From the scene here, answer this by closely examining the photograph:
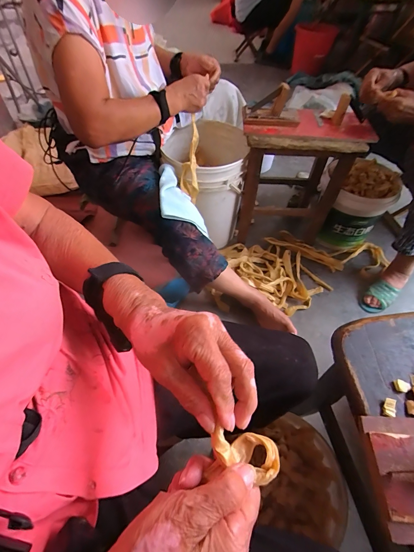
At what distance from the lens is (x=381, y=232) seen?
1.226 meters

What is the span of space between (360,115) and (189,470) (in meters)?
1.081

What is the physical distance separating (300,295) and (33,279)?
2.842ft

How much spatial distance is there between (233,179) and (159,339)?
0.737 metres

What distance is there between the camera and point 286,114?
2.785 ft

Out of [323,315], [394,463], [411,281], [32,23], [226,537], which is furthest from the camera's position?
[411,281]

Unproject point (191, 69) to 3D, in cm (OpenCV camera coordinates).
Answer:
(-5.0, -64.6, 87.8)

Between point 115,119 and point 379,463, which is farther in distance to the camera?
point 115,119

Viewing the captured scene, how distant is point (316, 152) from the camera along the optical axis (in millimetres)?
806

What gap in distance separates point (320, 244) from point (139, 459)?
1.053 meters

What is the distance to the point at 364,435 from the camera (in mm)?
342

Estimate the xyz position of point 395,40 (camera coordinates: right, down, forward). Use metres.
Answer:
(1.318, -1.653, 1.966)

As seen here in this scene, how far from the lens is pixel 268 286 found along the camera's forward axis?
0.925 m

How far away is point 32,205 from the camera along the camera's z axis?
1.050ft

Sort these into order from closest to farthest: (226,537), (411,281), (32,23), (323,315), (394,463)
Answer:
(226,537), (394,463), (32,23), (323,315), (411,281)

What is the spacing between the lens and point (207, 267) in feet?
2.470

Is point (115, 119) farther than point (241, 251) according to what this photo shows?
No

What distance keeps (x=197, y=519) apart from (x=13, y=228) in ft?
0.877

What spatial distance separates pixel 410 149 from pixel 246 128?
623 millimetres

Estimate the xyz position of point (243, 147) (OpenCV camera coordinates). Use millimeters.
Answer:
(130, -462, 1011)

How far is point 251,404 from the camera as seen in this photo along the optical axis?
0.216 meters

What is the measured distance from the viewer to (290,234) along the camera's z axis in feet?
3.753

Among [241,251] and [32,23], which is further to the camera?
[241,251]
